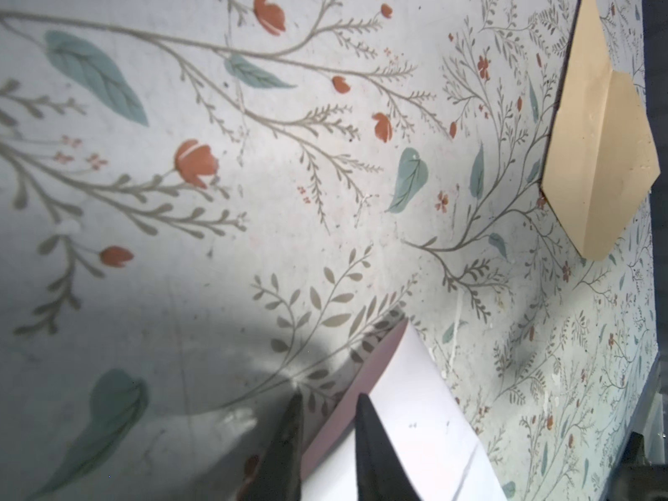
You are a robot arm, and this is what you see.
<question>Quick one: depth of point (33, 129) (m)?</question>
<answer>Approximately 0.060 meters.</answer>
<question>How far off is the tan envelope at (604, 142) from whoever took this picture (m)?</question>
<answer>I'd say 0.299 meters.</answer>
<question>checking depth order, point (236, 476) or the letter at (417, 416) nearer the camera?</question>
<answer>Point (236, 476), I think.</answer>
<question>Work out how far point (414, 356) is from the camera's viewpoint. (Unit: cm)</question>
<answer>It's roughly 12.1 centimeters from the lens.</answer>
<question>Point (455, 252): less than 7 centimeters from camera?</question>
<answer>No.</answer>
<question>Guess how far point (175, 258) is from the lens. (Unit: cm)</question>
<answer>Point (175, 258) sits about 7.6 centimeters away.</answer>
